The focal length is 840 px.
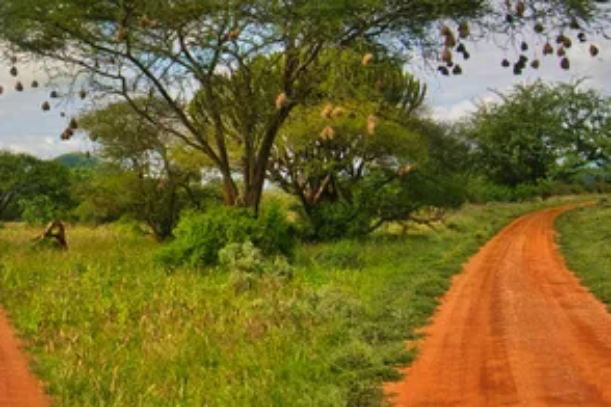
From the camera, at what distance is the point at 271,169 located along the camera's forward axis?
1153 inches

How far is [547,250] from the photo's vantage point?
82.0 ft

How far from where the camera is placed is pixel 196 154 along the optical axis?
94.4ft

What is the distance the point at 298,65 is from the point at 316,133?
5.92 m

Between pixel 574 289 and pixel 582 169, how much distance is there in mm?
54799

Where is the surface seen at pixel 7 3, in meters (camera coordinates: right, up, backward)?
(-7.56, 5.07, -20.50)

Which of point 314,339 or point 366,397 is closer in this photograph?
point 366,397

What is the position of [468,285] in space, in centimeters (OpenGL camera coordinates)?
(323, -161, -1749)

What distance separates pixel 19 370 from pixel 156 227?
793 inches

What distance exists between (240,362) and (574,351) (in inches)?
169

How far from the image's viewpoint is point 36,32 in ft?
70.1

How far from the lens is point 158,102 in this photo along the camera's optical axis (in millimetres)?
27329

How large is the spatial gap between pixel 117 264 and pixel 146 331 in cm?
959

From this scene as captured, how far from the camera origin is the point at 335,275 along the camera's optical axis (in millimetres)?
19303

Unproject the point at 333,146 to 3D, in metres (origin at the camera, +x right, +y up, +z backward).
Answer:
(0.96, 2.03, -29.70)

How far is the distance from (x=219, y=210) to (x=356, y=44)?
18.1 ft

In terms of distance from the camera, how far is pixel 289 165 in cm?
2935

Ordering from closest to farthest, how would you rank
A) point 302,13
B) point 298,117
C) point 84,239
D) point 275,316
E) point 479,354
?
point 479,354 → point 275,316 → point 302,13 → point 298,117 → point 84,239

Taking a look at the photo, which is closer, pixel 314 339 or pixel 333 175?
pixel 314 339

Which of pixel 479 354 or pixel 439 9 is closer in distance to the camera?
pixel 479 354

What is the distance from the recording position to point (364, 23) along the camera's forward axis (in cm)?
2107

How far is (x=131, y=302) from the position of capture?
1535 cm

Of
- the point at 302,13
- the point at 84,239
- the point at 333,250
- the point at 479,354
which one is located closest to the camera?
the point at 479,354
